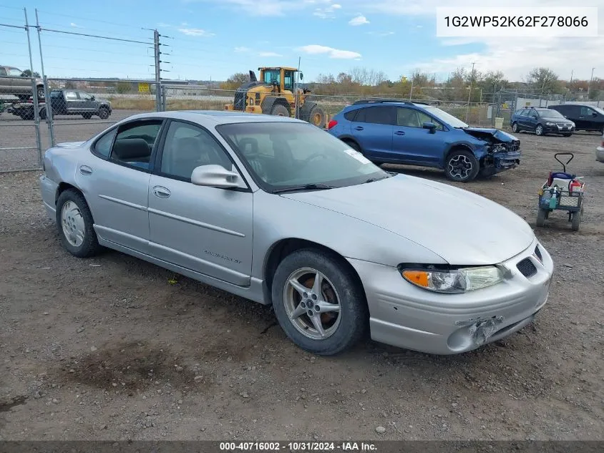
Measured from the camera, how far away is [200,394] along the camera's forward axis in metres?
3.02

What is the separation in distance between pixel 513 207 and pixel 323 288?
6.17 metres

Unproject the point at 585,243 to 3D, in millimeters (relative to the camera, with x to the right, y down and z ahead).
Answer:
(3470, 211, 6311)

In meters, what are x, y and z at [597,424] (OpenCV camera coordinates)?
(1.61, 1.08, 2.82)

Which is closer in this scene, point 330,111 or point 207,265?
point 207,265

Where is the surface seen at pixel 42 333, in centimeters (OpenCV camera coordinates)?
(-187, 77, 371)

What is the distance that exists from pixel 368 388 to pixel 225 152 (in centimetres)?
200

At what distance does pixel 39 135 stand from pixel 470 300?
983 centimetres

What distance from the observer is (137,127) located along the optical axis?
481 centimetres

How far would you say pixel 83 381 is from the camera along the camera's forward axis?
3.12 metres

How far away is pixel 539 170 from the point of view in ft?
43.2

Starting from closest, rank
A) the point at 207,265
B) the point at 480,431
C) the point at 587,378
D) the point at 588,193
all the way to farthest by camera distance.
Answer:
the point at 480,431, the point at 587,378, the point at 207,265, the point at 588,193

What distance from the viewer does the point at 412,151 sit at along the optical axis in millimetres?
11346

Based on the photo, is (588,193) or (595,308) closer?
(595,308)

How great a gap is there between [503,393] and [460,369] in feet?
1.06

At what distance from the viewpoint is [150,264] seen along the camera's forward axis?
5.14m

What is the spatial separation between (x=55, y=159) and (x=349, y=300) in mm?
3776

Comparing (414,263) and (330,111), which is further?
(330,111)

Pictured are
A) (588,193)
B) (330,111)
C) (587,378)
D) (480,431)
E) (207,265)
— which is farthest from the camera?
(330,111)

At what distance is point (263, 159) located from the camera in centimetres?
397

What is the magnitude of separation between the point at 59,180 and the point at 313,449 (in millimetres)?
3953

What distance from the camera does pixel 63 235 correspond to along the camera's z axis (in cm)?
538

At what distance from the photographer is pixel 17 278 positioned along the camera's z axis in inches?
187
